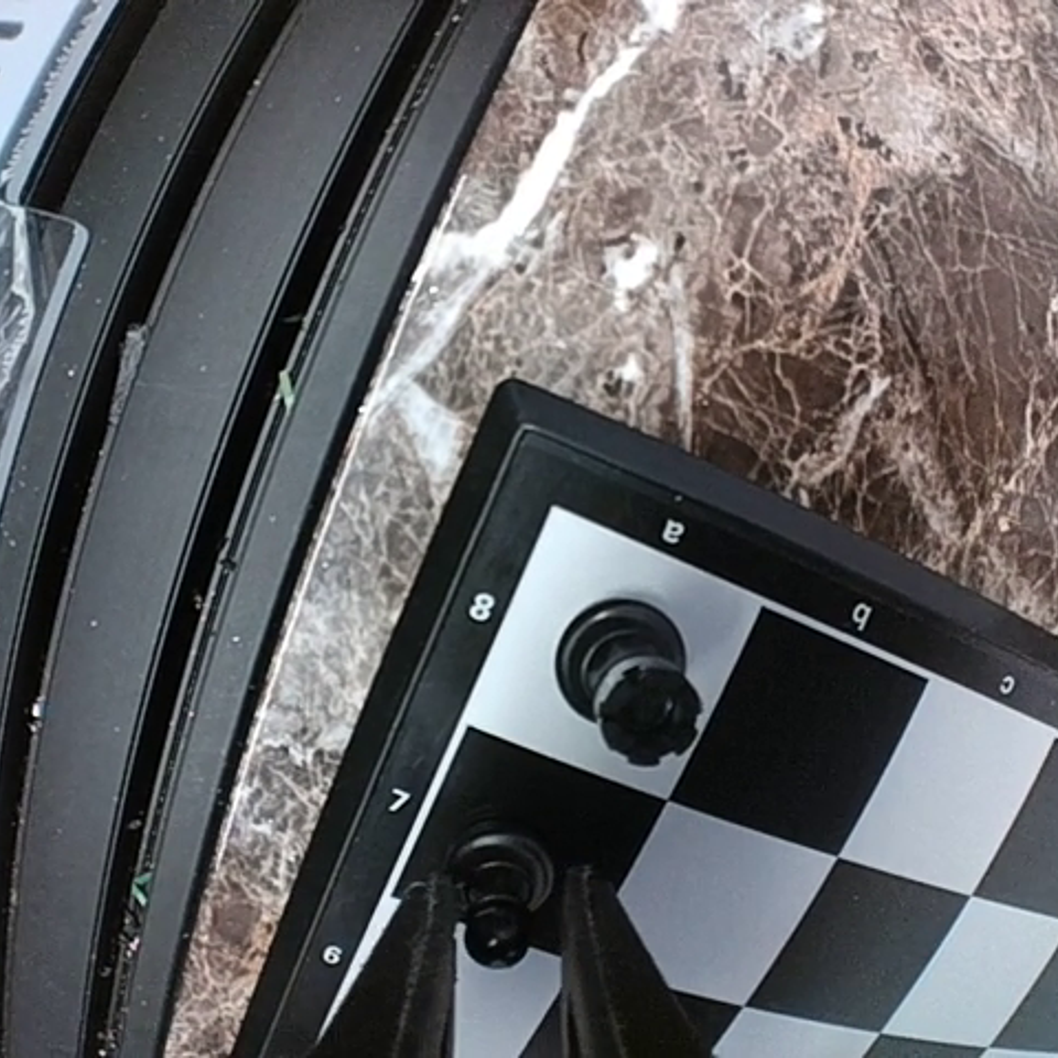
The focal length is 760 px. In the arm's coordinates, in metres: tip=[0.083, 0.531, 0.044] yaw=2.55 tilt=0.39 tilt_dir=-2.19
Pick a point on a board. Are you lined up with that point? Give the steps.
Board: at (935, 838)
Where the gripper would land: (508, 913)
Error right in the image: about 0.071 m
Error up in the image: about 0.001 m
Image right, in the arm's axes = (cos(yaw), sin(yaw)) = (cos(2.55), sin(2.55)) = (-0.830, 0.558)
Image up, in the arm's axes = (-sin(yaw), cos(yaw)) = (-0.558, -0.830)
Move = error right * image right + error up * image up = 0.071 * (-0.830, 0.558) + 0.001 * (-0.558, -0.830) = (-0.059, 0.039) m
New position = tip + move = (0.083, 0.531) + (-0.059, 0.039) = (0.024, 0.570) m
Length of the move = sqrt((-0.059)^2 + 0.039^2) = 0.071 m
Lined up (within 0.02 m)? 0.071 >= 0.02, so no
